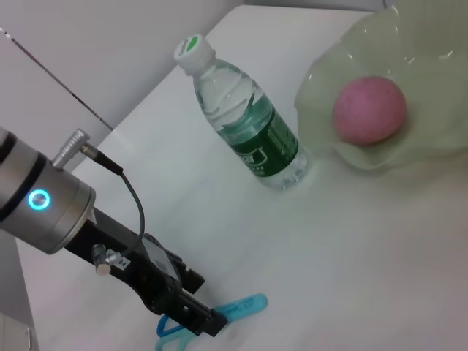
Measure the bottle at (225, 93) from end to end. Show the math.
Real span ~ 17.7 cm
Opposite edges: (185, 39), (293, 184)
Span in pixels = sqrt((293 - 185)**2 + (184 - 39)**2) = 181 px
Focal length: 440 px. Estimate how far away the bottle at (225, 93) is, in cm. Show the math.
Distance from the camera = focal length * real span / span in pixels = 440 * 17.7 / 181 = 43.0 cm
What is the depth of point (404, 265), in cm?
33.9
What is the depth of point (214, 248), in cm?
46.9
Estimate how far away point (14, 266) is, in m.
0.835
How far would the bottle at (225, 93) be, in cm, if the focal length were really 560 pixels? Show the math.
Distance from the camera = focal length * real span / span in pixels = 560 * 17.7 / 181 = 54.8 cm
